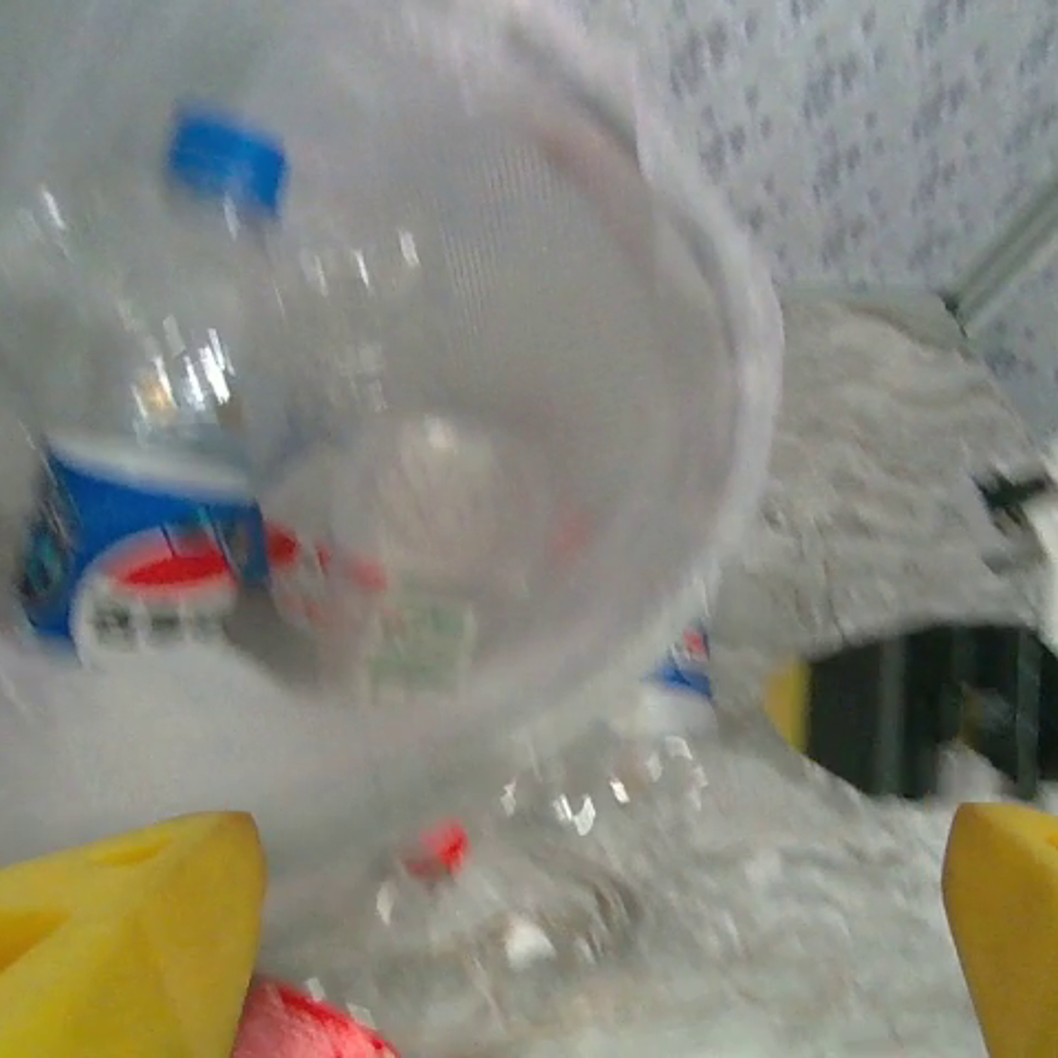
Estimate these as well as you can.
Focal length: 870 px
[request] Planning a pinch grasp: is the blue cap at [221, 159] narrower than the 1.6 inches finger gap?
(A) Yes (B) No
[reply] A
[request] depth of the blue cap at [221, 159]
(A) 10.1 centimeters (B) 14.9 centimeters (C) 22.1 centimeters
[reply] C
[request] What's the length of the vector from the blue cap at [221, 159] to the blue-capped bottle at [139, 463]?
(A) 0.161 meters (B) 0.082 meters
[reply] B
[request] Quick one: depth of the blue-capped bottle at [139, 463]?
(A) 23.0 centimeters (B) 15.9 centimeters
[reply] A
